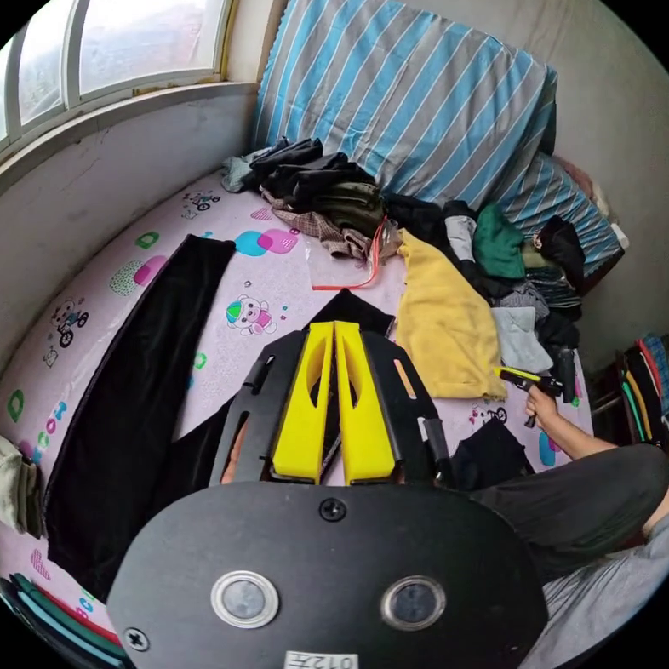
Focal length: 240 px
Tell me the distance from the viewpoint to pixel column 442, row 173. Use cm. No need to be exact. approx. 100 cm
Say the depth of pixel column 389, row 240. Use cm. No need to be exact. approx. 102 cm
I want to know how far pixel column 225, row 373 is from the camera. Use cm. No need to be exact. approx. 62 cm
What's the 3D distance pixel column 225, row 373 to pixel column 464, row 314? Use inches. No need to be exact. approx. 33 in
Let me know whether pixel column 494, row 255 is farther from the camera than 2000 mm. no
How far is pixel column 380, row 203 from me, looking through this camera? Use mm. approx. 1005 mm
